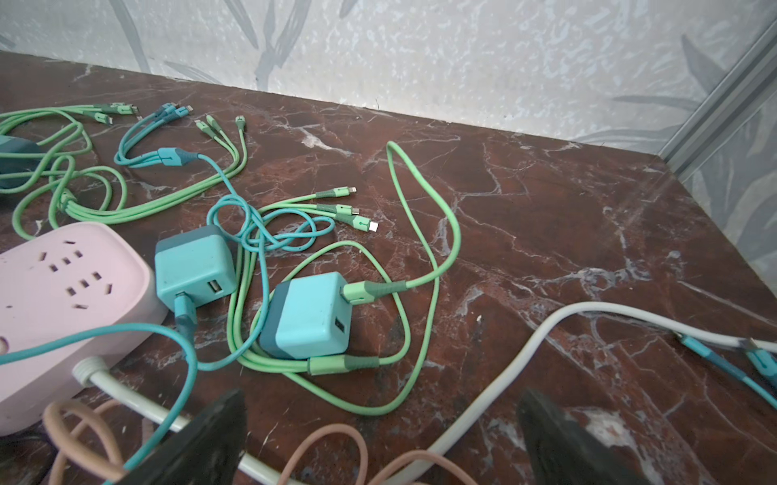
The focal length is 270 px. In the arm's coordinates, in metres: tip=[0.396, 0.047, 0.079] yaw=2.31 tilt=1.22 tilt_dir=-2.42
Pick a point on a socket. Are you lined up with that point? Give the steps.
Socket: pixel (77, 281)
Going straight down, the gripper lands at: (367, 441)
Offset right in the image ≈ -0.172 m
Offset up in the image ≈ 0.067 m
Image right, in the arm's axes = (cos(yaw), sin(yaw)) = (cos(2.31), sin(2.31)) = (-0.674, 0.739)
Image up, in the arm's axes = (-sin(yaw), cos(yaw)) = (-0.739, -0.674)
Move = offset right × image right + offset up × image up = -0.172 × (-0.674, 0.739) + 0.067 × (-0.739, -0.674) = (0.066, -0.172) m
Target = tip + move = (0.396, 0.047) + (0.066, -0.172) = (0.462, -0.125) m
Length of the move = √(0.066² + (-0.172)²) = 0.184 m
Lined up (within 0.02 m)? 0.184 ≥ 0.02, so no
